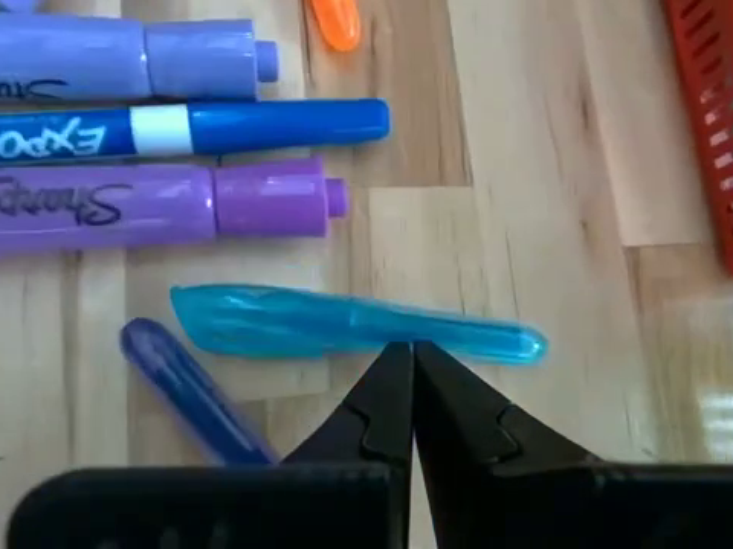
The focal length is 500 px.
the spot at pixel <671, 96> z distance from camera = 160 millimeters
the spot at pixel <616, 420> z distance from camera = 134 millimeters
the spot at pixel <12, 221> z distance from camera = 102 millimeters
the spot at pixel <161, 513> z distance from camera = 35 millimeters
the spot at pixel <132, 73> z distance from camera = 109 millimeters
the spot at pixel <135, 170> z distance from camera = 110 millimeters
